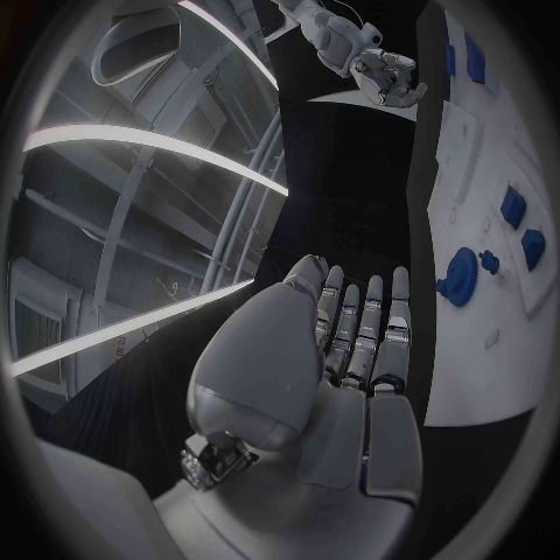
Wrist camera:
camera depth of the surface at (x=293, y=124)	1.15 m
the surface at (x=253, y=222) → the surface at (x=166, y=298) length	1.70 m
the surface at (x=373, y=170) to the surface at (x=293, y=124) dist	0.77 m
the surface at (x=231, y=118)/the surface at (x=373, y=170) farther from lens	The surface at (x=231, y=118)
